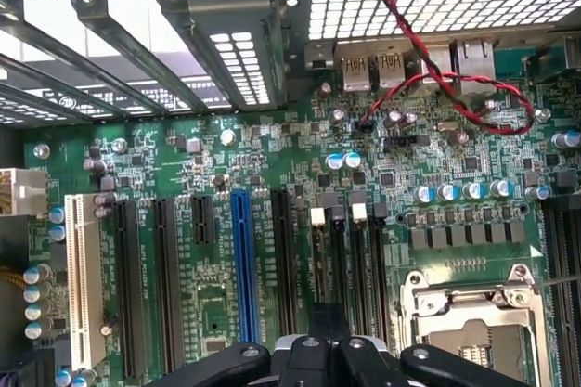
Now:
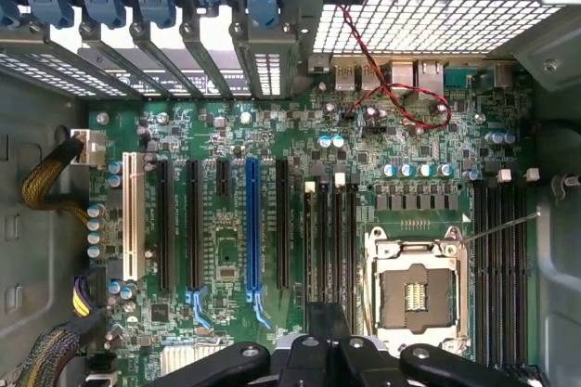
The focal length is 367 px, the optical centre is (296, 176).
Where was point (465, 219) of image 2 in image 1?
[534, 253]
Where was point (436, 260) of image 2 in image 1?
[500, 313]
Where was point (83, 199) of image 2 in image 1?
[20, 259]
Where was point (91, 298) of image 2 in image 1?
out of view
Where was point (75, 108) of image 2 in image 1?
[5, 140]
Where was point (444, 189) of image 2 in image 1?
[501, 214]
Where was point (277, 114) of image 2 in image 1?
[270, 129]
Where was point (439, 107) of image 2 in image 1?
[487, 103]
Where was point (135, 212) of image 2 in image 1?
[85, 275]
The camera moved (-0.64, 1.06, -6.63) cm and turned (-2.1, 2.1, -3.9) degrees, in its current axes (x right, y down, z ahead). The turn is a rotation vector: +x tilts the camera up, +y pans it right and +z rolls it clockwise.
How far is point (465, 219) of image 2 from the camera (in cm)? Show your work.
Match in image 1: (534, 253)
Lens distortion: small
With the camera's turn undone = (534, 253) rotated by (2.1, -2.1, 3.9) degrees = (509, 253)
Disparity in x = 509 - 465 = 44 px
Pixels from centre = 509 - 296 = 213 px
Depth = (focal length * move right - pixels from centre * move ahead) / disparity = (367 * (-0.64) - 213 * (-6.63)) / 44 = (-234.88 - (-1412.19)) / 44 = 1177.31 / 44 = 26.8 cm
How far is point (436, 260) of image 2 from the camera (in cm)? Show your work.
Match in image 1: (500, 313)
Lens distortion: small
With the camera's turn undone = (500, 313) rotated by (2.1, -2.1, 3.9) degrees = (471, 308)
Disparity in y = 308 - 260 = 48 px
Pixels from centre = 308 - 176 = 132 px
Depth = (focal length * move down - pixels from centre * move ahead) / disparity = (367 * 1.06 - 132 * (-6.63)) / 48 = (389.02 - (-875.16)) / 48 = 1264.18 / 48 = 26.3 cm
